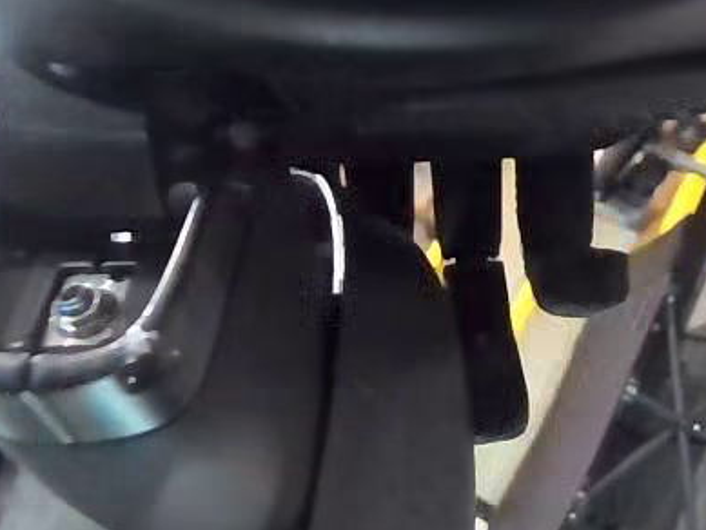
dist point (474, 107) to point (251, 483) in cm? 4.8 centimetres
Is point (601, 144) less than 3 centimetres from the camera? No
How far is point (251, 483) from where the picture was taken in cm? 6.0 centimetres
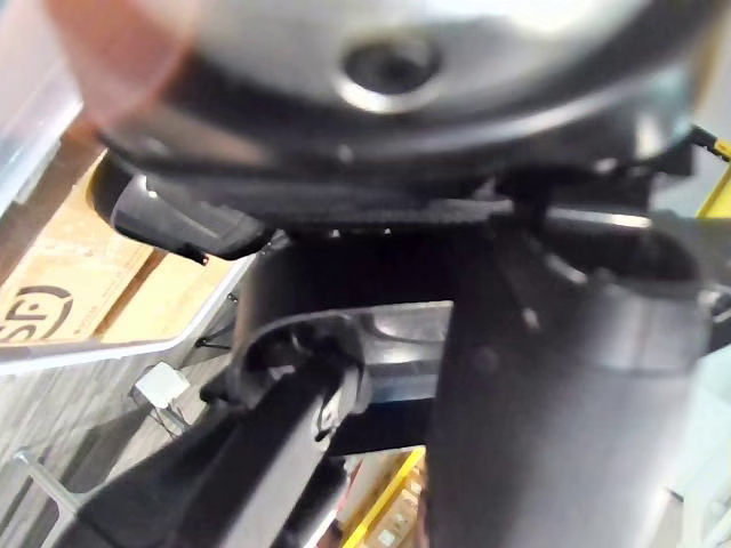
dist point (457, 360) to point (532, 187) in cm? 3.5 centimetres
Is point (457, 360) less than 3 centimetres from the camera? No
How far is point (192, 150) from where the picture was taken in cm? 7.1 centimetres
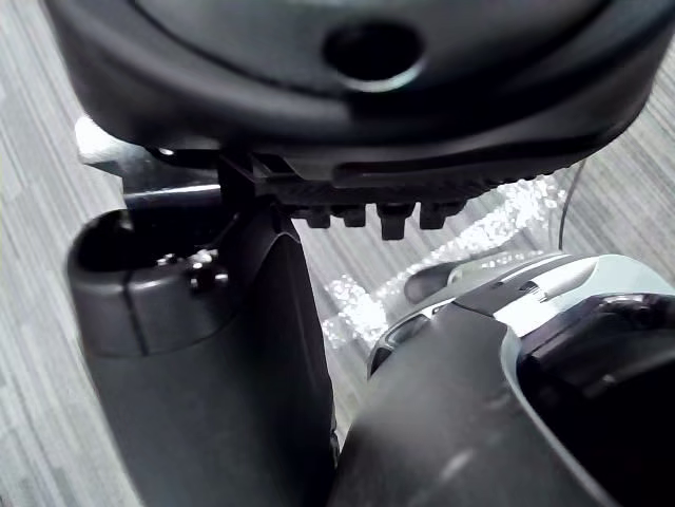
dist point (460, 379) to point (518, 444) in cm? 1.9 centimetres
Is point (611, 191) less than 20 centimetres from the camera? No
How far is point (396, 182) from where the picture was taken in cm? 7.0 centimetres
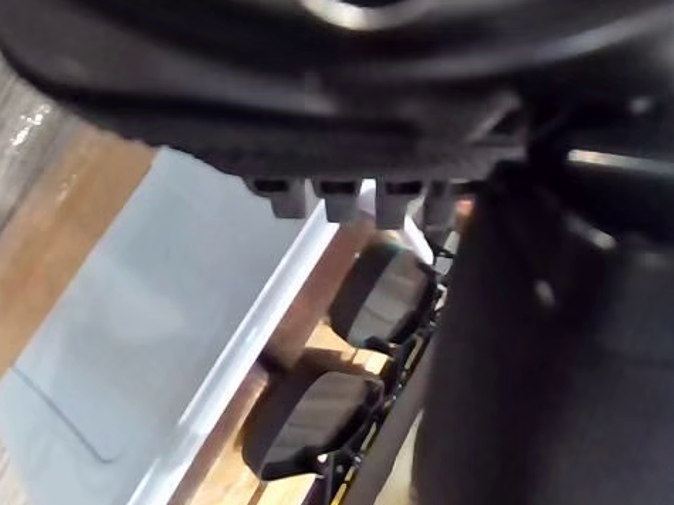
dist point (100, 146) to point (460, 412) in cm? 72.6 centimetres
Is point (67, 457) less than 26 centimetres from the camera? No
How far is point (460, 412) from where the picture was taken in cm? 6.0 centimetres
